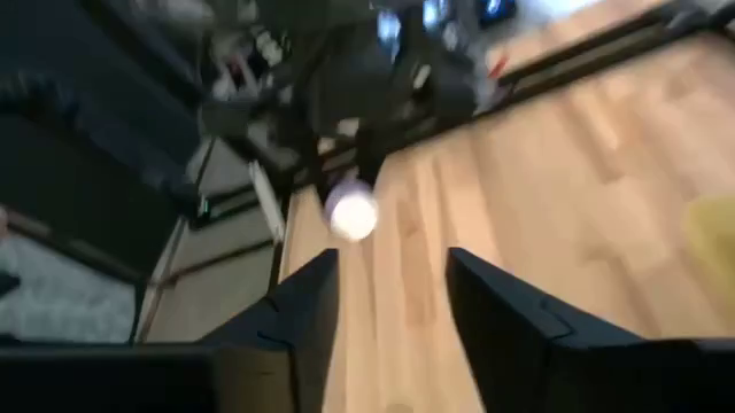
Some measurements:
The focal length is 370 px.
| the surface at [103, 86] z distance from camera | 90.6 inches |
| the surface at [80, 107] distance from viewpoint | 27.3 inches |
| z offset the surface at [136, 316] from the surface at [666, 326] | 69.9 inches |
| the surface at [134, 49] observed depth | 20.9 inches |
| direct distance the surface at [136, 316]–the surface at [103, 86] | 55.8 inches |
